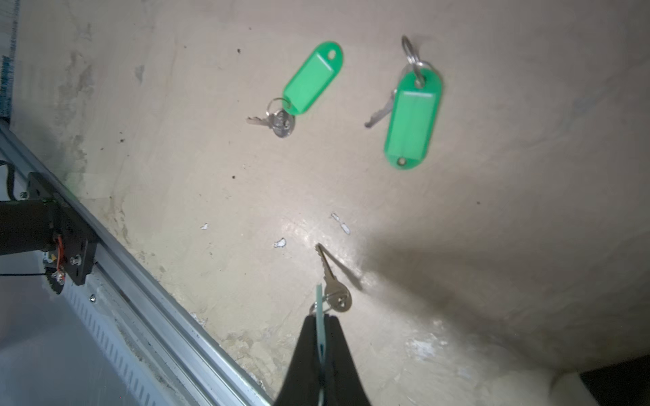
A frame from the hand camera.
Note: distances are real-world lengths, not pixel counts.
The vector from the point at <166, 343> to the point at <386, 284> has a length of 0.237 m.
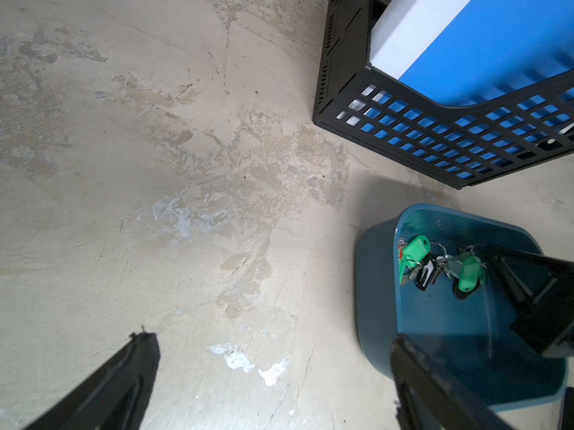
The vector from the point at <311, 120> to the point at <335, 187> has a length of 0.081 m.
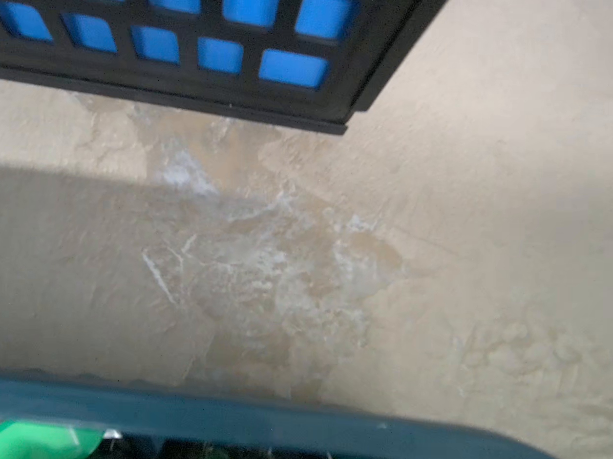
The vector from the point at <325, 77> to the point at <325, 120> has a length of 0.022 m.
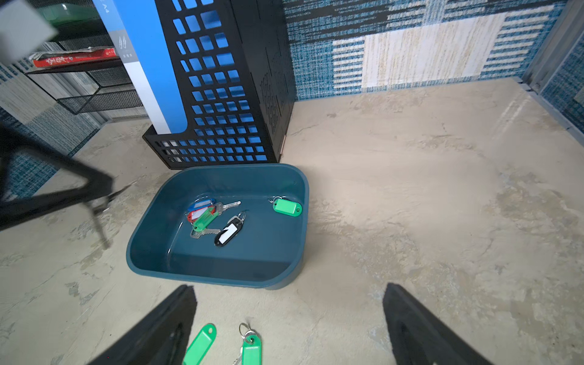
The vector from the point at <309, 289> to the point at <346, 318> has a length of 0.052 m.
